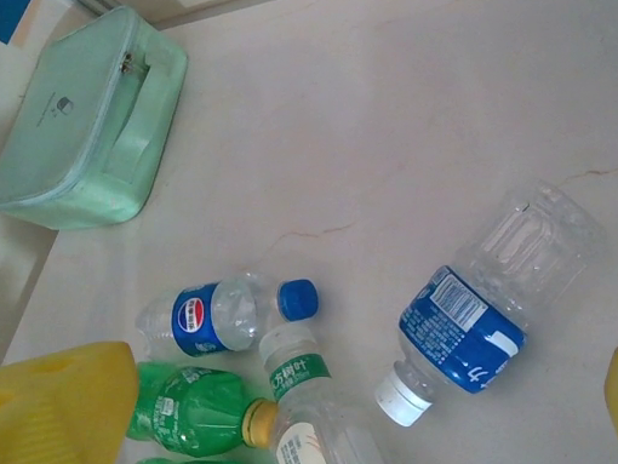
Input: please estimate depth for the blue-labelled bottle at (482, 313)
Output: 0.252 m
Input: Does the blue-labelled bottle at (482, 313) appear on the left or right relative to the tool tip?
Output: Right
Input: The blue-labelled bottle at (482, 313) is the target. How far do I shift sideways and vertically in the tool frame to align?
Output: 0.060 m to the right, then 0.096 m down
